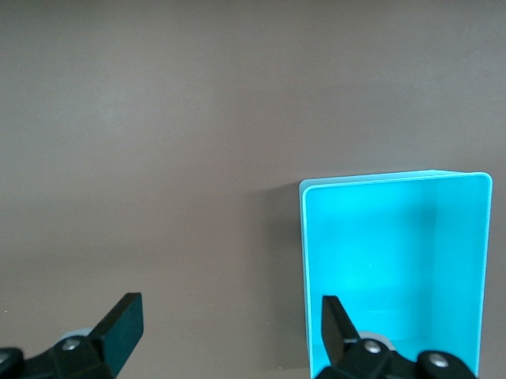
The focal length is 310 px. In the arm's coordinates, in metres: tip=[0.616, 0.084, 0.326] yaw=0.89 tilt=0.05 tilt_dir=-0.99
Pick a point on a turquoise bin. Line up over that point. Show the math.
Turquoise bin: at (394, 242)
Going straight down, the gripper lands at: (249, 193)
Error right in the image: about 0.240 m
Error up in the image: about -0.086 m
Image right, in the arm's axes = (cos(yaw), sin(yaw)) = (cos(0.89), sin(0.89)) = (0.629, 0.777)
Image up, in the arm's axes = (-sin(yaw), cos(yaw)) = (-0.777, 0.629)
Move = error right * image right + error up * image up = 0.240 * (0.629, 0.777) + (-0.086) * (-0.777, 0.629) = (0.218, 0.132) m
New position = tip + move = (0.616, 0.084) + (0.218, 0.132) = (0.834, 0.216) m
Length of the move = sqrt(0.218^2 + 0.132^2) = 0.255 m
Lined up before moving (within 0.02 m)? 0.255 >= 0.02, so no
